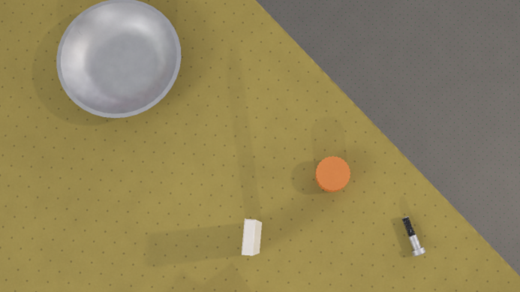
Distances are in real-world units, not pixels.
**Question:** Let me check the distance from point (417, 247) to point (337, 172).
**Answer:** 7.6 cm

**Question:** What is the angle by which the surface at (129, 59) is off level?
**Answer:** 0°

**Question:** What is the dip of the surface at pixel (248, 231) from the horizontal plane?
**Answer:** 1°

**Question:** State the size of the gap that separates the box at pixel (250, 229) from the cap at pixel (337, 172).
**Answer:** 4.8 cm

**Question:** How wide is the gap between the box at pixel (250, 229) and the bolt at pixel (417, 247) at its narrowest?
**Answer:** 9.9 cm

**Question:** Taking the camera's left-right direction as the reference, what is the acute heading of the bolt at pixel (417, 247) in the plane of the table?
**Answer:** 71°

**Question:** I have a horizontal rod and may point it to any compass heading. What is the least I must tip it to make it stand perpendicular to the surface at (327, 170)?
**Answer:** 90°

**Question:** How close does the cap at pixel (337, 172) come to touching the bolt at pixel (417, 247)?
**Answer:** 4.6 cm

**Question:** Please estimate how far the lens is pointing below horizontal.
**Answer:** 79°

